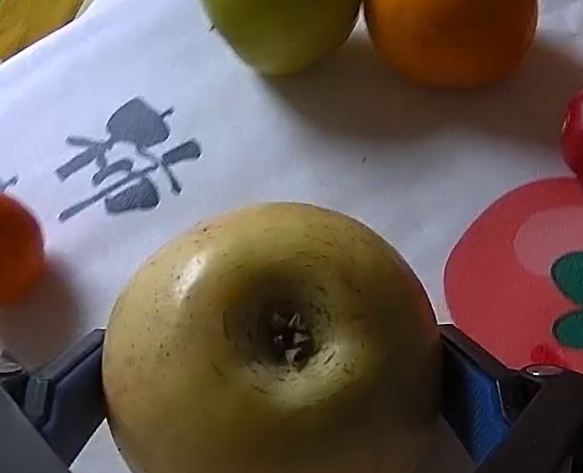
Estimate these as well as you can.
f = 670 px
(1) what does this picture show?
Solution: a close-up of a yellowish apple between two gripper fingers, with other round fruit-like things around it on a white printed cloth or sheet.
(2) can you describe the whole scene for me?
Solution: a yellow-green apple sits between the dark gripper fingers at the bottom, with its blossom end facing the camera. behind it are a green fruit and an orange one at the top, plus an orange round thing on the left and something red on the right. they're over a white surface printed with a grey symbol and a big red shape with green spots.
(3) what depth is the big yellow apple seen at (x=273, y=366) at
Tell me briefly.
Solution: It's roughly 0.111 m from the lens.
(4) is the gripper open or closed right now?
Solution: partly open, around an apple
